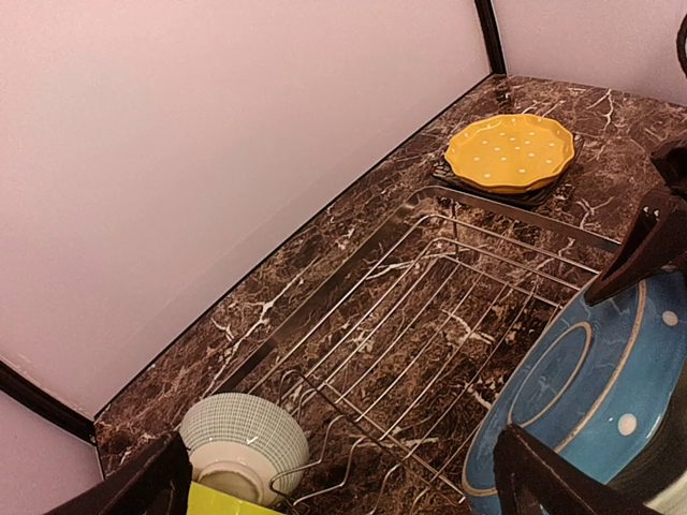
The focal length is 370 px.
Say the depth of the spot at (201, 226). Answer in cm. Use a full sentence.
Along the camera's viewing axis, the spot at (201, 226) is 52.4 centimeters out.
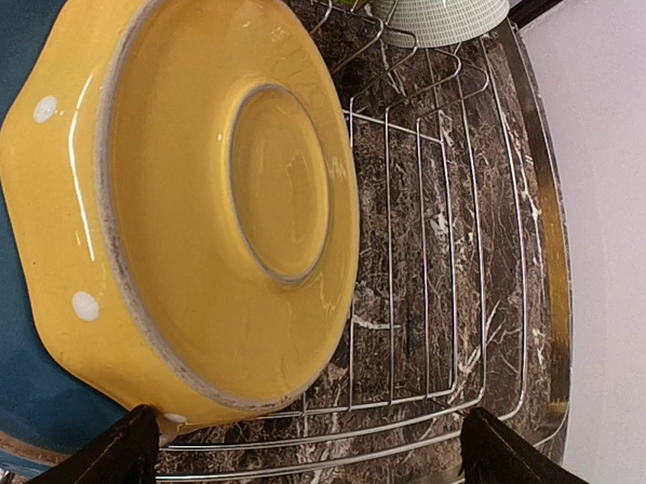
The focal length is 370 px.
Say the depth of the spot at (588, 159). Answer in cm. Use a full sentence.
Along the camera's viewing axis, the spot at (588, 159) is 41.7 centimeters out.
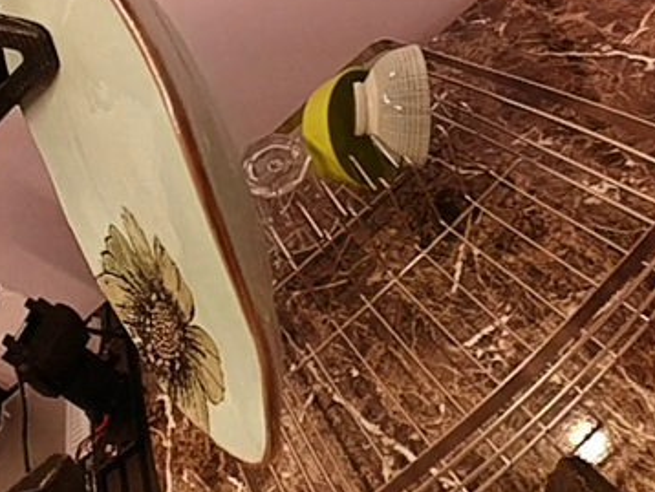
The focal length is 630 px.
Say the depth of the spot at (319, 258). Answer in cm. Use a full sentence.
Along the camera's viewing axis, the spot at (319, 258) is 62.4 centimeters out.
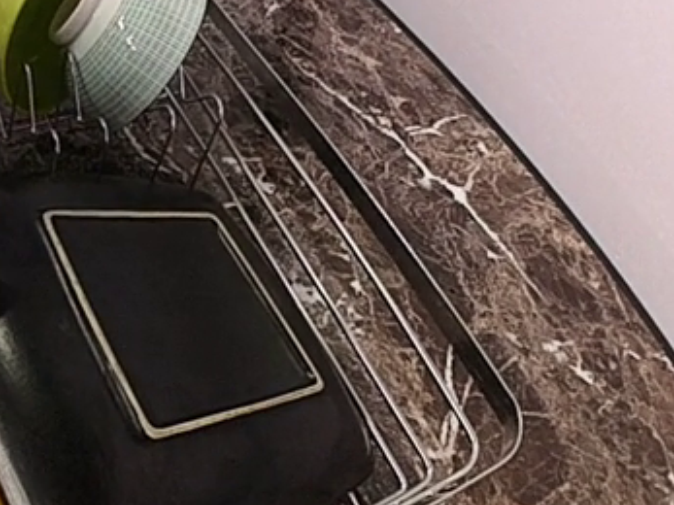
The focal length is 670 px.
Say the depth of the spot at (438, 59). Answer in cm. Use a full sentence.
Along the camera's viewing axis, the spot at (438, 59) is 63.3 centimeters out.
